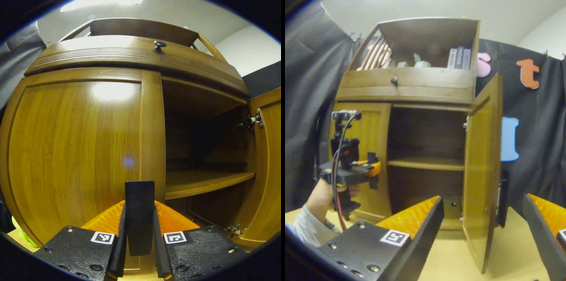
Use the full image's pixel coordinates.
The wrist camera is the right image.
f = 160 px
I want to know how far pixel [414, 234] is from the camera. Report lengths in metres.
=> 0.089 m
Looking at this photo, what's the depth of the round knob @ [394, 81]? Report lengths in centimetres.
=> 51.7 cm
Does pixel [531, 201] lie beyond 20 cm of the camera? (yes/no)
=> No
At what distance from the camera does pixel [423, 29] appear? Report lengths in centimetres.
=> 69.0 cm
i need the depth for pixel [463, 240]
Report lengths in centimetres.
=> 51.0 cm
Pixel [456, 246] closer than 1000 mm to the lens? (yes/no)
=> Yes
